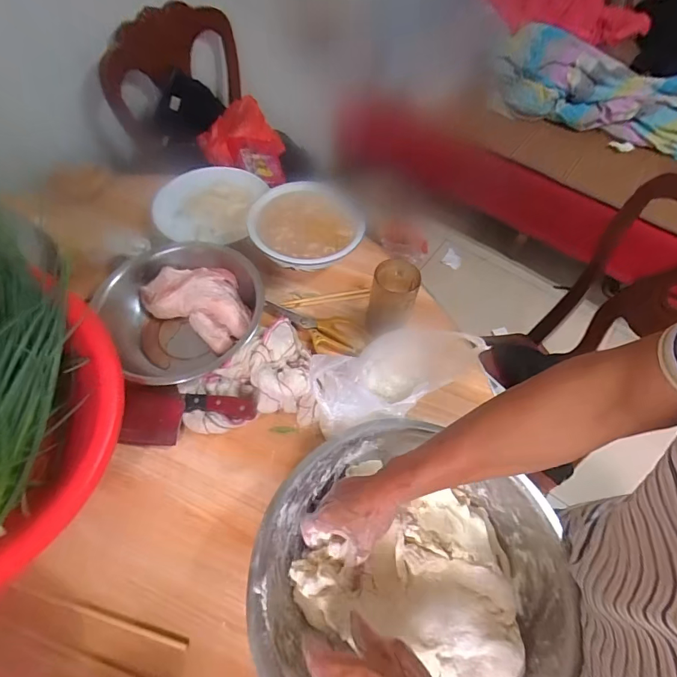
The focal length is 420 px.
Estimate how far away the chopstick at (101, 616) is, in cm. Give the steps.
Edge pixels: (16, 587), (187, 647)
True span ≈ 22.7 cm
Span in the image = sqrt((187 - 16)^2 + (647 - 587)^2) = 181 px
Depth = focal length * true span / span in the image = 420 * 22.7 / 181 = 52.7 cm
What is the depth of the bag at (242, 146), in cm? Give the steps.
Edge pixels: (230, 104), (283, 183)
True span ≈ 26.0 cm
Span in the image = sqrt((283 - 230)^2 + (183 - 104)^2) = 95 px
Depth = focal length * true span / span in the image = 420 * 26.0 / 95 = 114.9 cm
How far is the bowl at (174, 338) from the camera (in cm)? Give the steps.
Edge pixels: (90, 304), (264, 304)
True span ≈ 29.7 cm
Span in the image = 264 - 90 = 174 px
Depth = focal length * true span / span in the image = 420 * 29.7 / 174 = 71.7 cm
